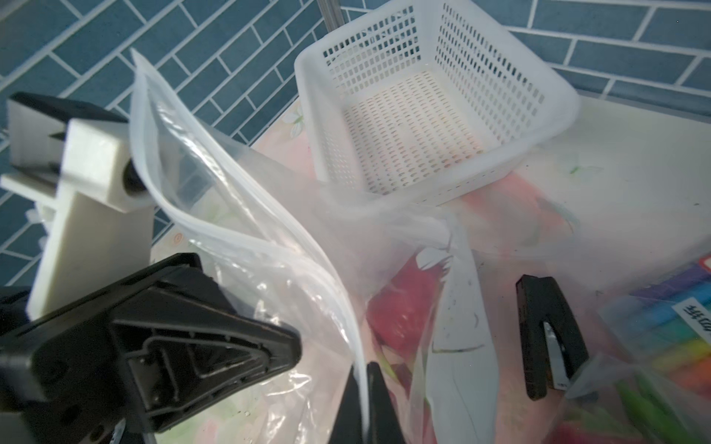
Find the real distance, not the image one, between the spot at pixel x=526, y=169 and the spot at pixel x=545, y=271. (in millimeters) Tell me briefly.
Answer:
Best guess: 132 millimetres.
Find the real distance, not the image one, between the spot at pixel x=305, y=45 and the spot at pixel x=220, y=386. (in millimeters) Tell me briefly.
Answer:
Best guess: 680 millimetres.
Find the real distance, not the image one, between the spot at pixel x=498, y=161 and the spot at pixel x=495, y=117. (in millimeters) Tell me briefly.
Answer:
Best guess: 149 millimetres.
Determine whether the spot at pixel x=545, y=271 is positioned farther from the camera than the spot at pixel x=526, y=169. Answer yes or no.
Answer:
No
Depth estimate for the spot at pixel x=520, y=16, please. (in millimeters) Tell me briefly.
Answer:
367 millimetres or so.
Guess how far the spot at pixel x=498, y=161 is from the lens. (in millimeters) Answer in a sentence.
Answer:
The depth is 236 millimetres.
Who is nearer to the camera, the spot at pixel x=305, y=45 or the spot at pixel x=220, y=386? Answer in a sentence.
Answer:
That's the spot at pixel x=220, y=386.
